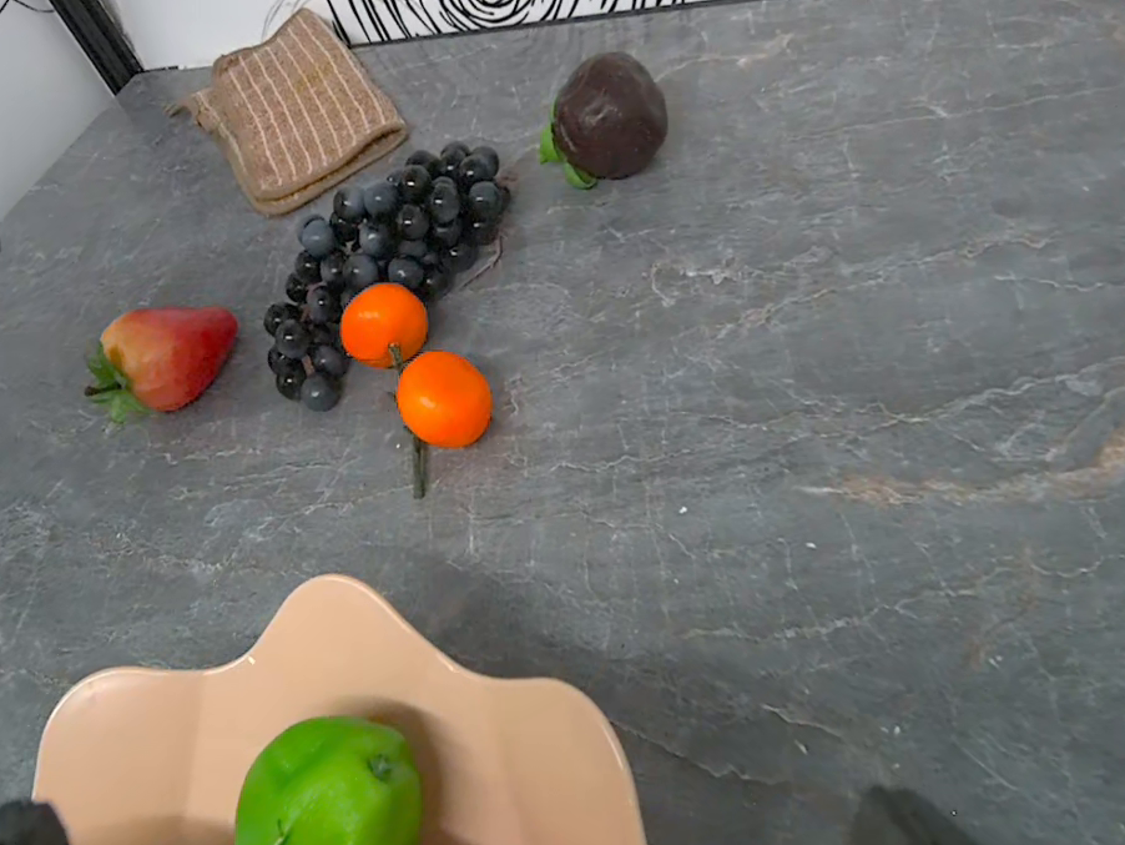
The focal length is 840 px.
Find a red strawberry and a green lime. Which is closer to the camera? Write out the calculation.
Red strawberry: at (162, 353), depth ≈ 44.2 cm
Green lime: at (328, 811), depth ≈ 22.9 cm
Depths: 22.9 < 44.2
Closer to the camera: green lime
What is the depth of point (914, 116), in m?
0.414
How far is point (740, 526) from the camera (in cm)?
31.3
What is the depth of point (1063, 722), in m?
0.241
